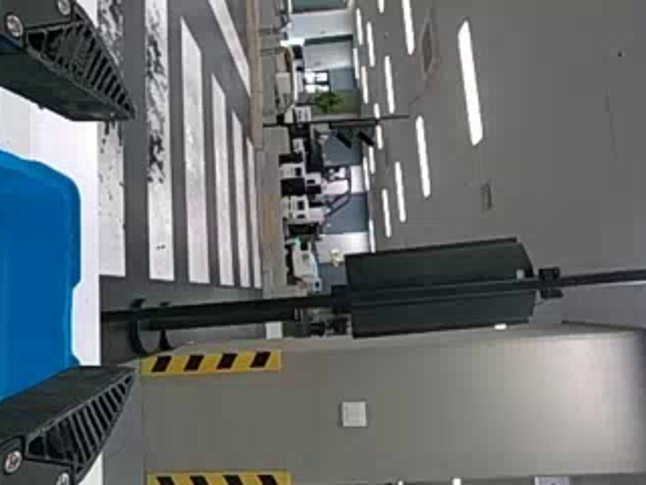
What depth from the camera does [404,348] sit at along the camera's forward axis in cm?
234.7

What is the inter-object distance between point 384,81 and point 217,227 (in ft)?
12.25

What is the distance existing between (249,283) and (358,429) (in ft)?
12.09

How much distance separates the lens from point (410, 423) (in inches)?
89.96

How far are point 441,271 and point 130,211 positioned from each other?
5.654ft

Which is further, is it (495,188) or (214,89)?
(214,89)

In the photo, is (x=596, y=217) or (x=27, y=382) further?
(x=596, y=217)

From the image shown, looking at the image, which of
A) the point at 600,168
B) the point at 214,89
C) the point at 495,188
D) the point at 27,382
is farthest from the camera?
the point at 214,89

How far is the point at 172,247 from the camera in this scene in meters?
3.04

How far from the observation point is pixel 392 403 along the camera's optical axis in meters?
2.30

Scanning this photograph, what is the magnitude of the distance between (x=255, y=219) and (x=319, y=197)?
114.0 centimetres

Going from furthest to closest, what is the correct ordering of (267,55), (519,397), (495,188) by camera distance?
(267,55), (495,188), (519,397)

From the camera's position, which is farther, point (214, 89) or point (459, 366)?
point (214, 89)

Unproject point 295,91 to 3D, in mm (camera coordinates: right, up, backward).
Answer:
(-435, 2355, -6819)

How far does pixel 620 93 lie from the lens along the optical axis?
2453mm

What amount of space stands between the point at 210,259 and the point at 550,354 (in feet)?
9.19

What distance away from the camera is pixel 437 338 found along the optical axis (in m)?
2.46

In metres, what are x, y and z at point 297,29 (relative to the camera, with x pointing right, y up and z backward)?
(-0.407, 3.375, -6.881)

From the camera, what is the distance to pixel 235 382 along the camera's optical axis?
2.35 m

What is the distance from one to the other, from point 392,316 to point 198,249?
7.742ft

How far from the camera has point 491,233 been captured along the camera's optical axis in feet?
13.62

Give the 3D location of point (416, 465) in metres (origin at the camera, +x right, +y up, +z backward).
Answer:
(0.472, -1.132, -2.252)

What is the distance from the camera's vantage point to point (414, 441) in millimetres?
2271
